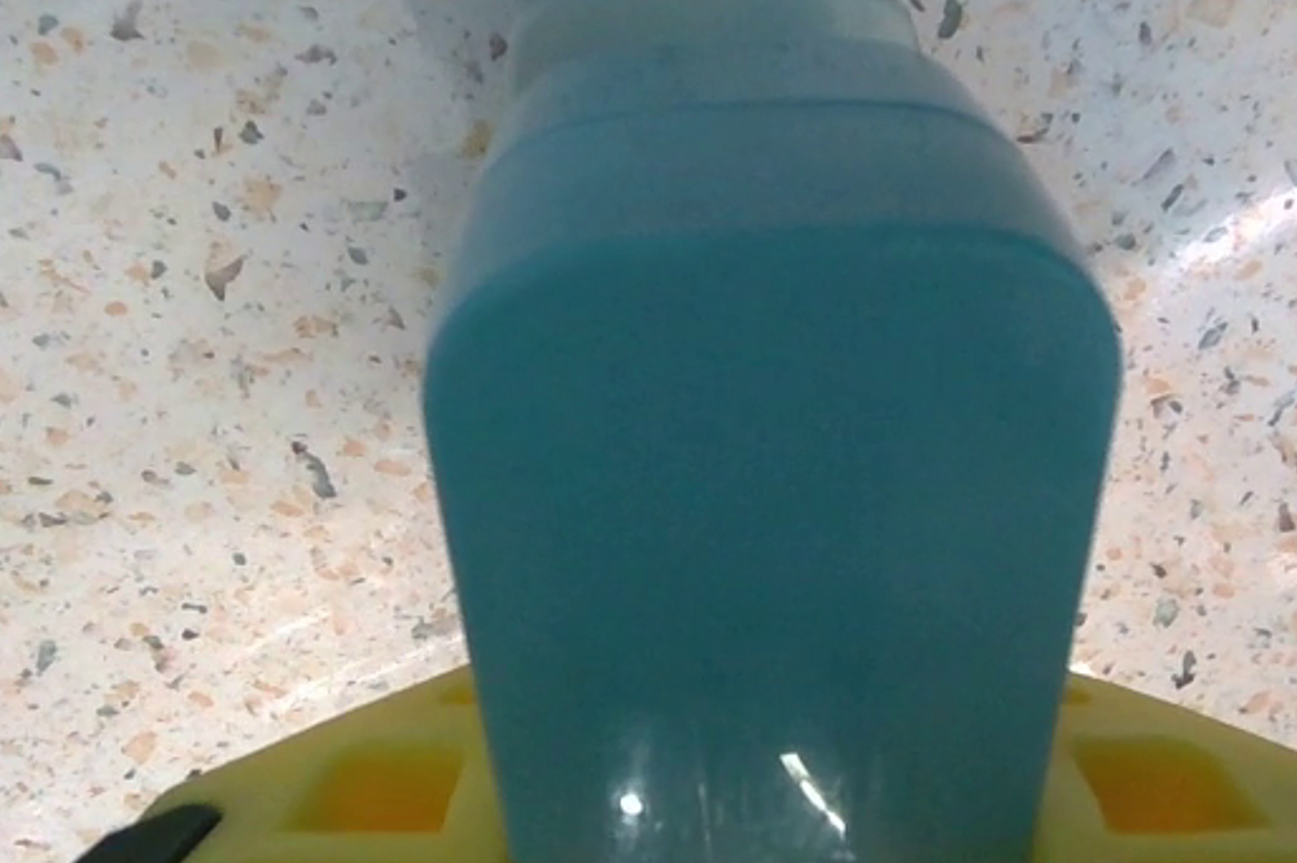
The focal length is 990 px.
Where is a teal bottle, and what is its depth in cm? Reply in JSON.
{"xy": [775, 377], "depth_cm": 4.8}
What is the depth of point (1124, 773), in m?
0.070
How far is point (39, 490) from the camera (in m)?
0.110
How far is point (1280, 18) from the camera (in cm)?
10.6
